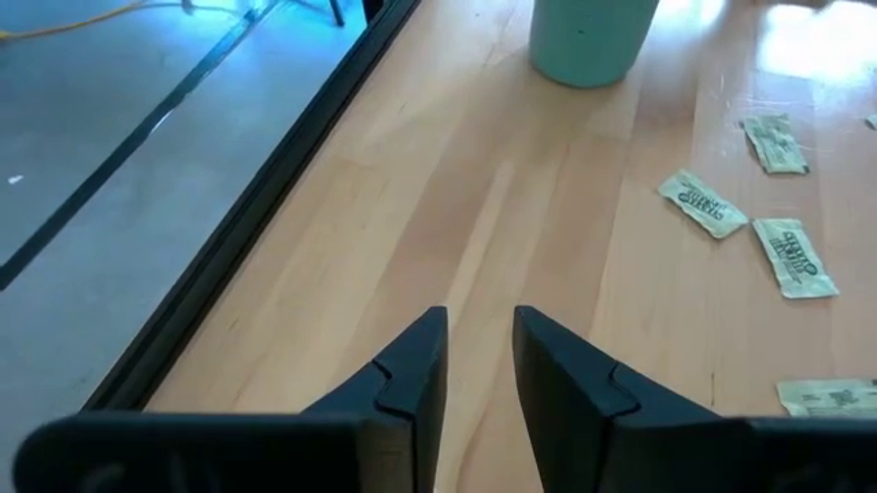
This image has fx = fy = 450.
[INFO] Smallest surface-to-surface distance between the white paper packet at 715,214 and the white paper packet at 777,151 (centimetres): 5.0 cm
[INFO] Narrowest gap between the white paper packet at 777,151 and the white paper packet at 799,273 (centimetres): 4.7 cm
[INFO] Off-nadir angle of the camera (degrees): 32 degrees
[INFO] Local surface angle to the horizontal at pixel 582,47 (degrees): 87 degrees
